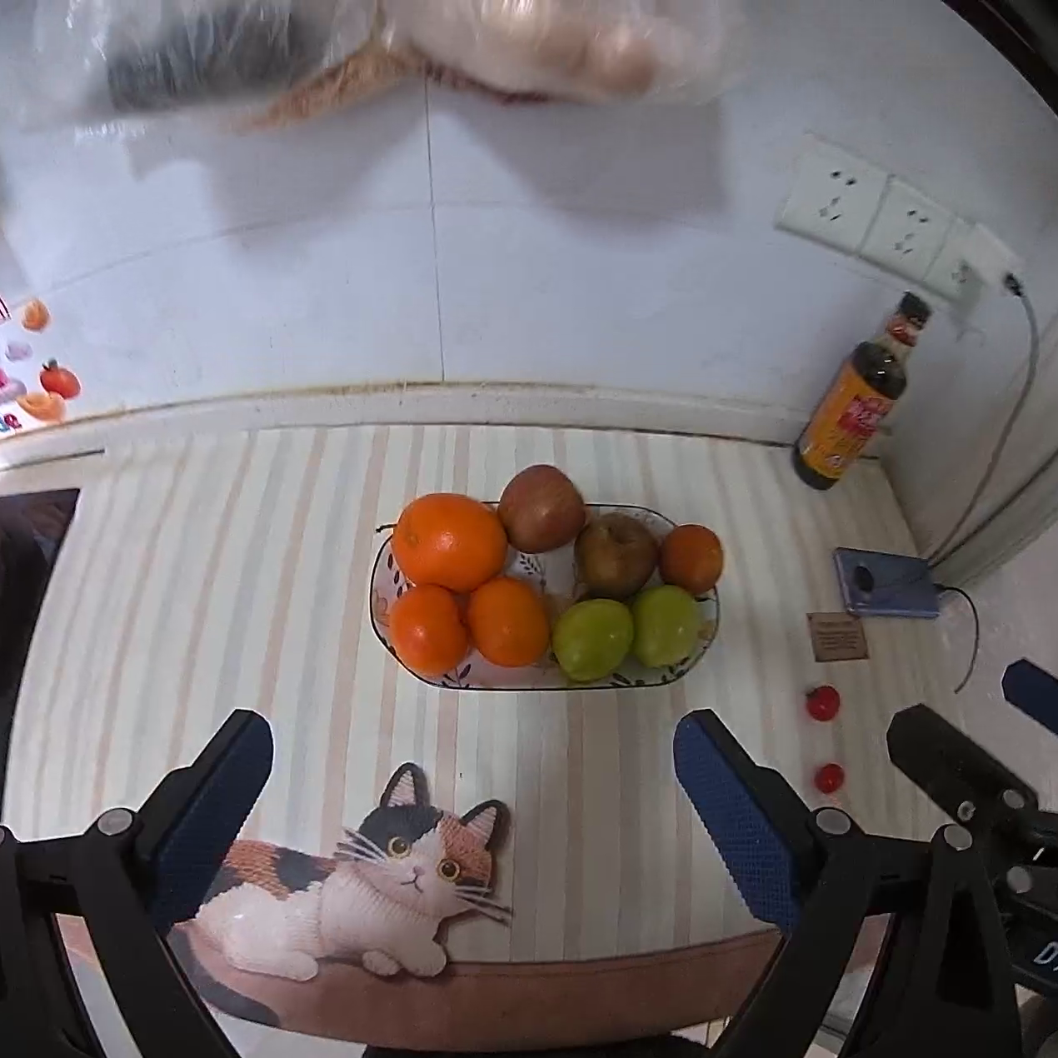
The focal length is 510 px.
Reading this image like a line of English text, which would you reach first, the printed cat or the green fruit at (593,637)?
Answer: the printed cat
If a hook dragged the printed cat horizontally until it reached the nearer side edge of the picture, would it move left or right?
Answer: left
